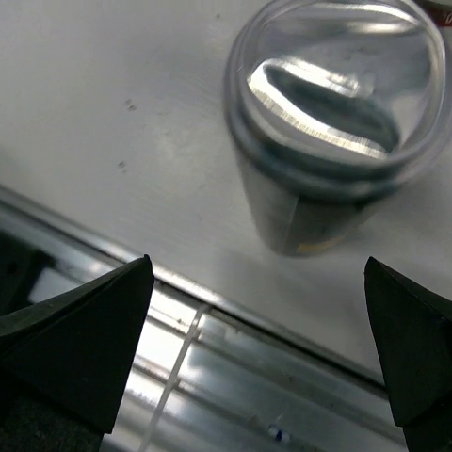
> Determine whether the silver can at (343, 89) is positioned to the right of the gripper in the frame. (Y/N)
Y
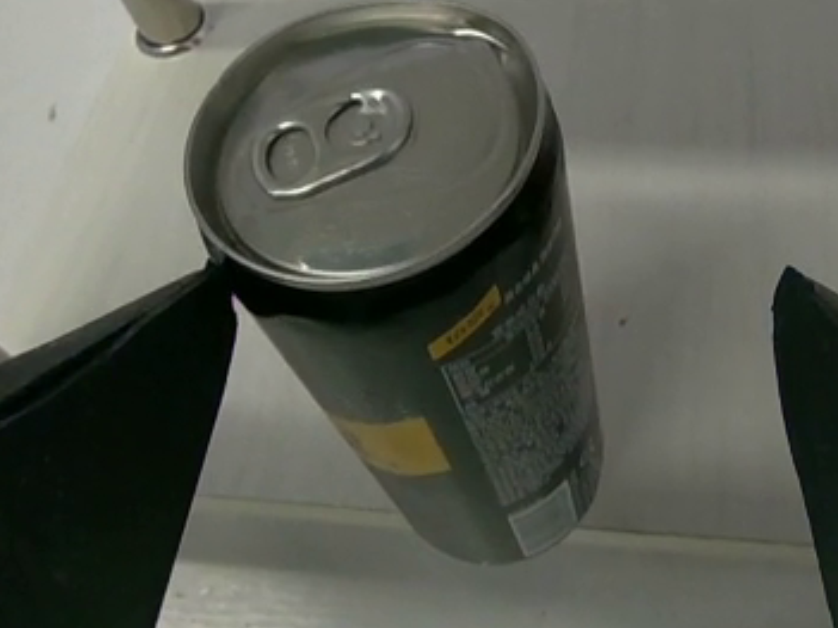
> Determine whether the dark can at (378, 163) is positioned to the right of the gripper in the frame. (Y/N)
N
